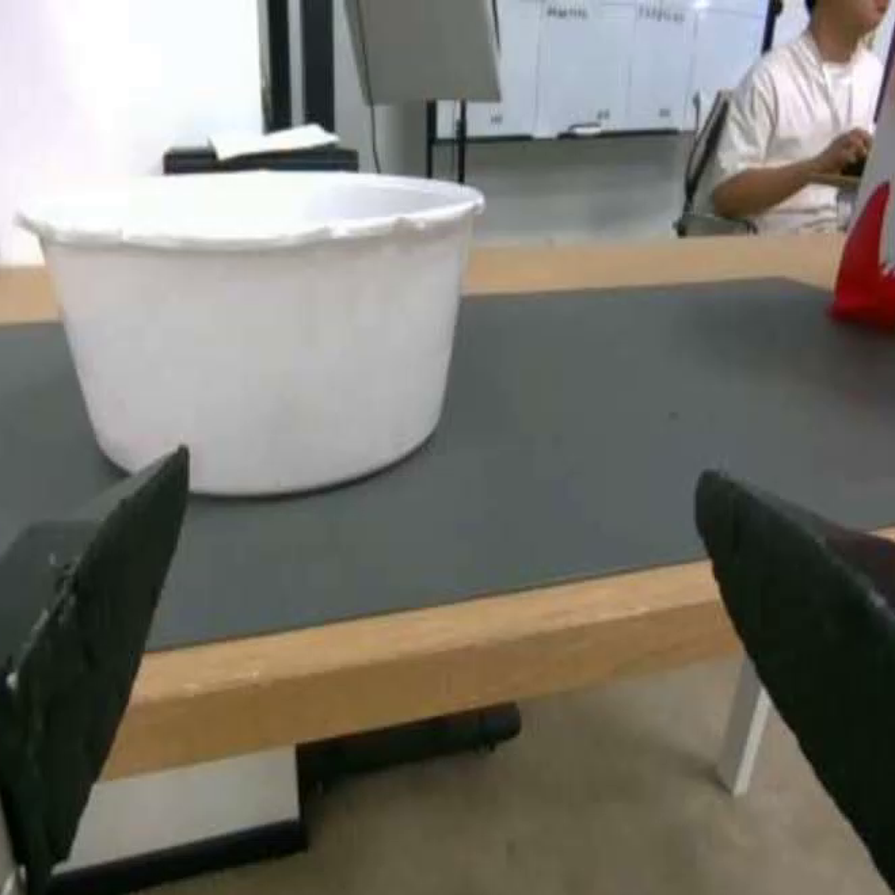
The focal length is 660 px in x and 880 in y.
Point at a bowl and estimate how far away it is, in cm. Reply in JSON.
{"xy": [254, 341], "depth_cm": 27.5}
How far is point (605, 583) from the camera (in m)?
0.275
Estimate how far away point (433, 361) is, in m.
0.336
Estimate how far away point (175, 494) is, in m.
0.126
